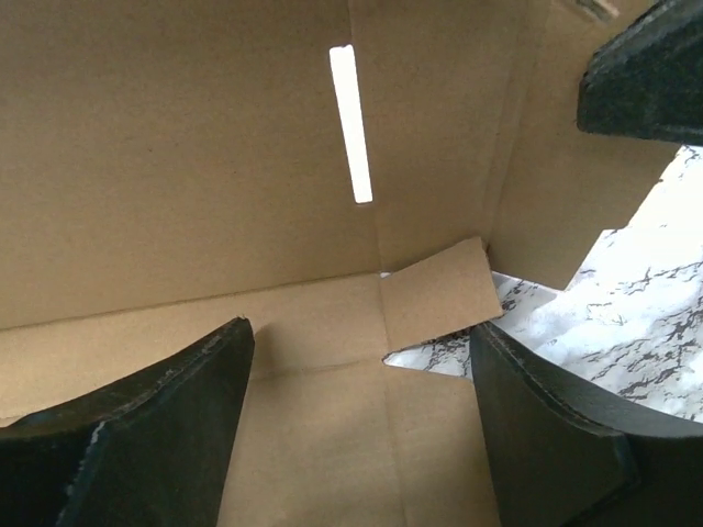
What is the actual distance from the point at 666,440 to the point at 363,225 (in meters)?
0.102

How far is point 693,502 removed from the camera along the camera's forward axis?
0.154 feet

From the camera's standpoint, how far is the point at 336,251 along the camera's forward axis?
15.0cm

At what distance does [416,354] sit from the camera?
0.500 ft

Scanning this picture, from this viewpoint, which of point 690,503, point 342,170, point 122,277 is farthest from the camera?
point 122,277

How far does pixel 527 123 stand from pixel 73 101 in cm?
9.4

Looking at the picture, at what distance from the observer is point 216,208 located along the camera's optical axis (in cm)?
12.7

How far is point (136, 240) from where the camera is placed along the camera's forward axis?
134 mm

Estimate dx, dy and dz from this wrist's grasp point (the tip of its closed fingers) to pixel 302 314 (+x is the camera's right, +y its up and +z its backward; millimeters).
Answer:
(-19, 3, -12)

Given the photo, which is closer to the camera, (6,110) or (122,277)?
(6,110)

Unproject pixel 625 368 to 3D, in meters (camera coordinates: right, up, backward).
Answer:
(0.086, -0.033, -0.143)

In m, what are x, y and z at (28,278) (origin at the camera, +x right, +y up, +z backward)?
(-0.094, -0.004, -0.144)

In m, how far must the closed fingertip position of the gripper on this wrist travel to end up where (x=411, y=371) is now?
0.022

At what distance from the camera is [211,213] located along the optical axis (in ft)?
0.420

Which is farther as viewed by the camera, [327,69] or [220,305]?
[220,305]

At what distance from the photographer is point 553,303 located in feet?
0.504

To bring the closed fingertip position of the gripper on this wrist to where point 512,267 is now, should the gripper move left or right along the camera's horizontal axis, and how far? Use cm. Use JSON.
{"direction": "right", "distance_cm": 5.1}

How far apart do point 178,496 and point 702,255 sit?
0.172 m

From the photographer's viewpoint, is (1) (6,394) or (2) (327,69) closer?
(2) (327,69)

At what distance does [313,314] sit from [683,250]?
128mm

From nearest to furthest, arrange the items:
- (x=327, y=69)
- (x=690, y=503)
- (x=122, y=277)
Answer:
1. (x=690, y=503)
2. (x=327, y=69)
3. (x=122, y=277)

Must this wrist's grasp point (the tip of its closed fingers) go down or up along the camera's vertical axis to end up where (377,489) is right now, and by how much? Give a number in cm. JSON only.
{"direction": "down", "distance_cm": 4.6}

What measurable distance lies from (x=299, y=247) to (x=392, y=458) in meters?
0.069

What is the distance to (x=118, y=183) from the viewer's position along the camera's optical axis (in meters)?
0.116

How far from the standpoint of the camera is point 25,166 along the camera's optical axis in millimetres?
110

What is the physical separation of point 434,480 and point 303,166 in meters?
0.096

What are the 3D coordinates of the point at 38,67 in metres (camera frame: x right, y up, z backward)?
(-0.057, 0.036, -0.091)
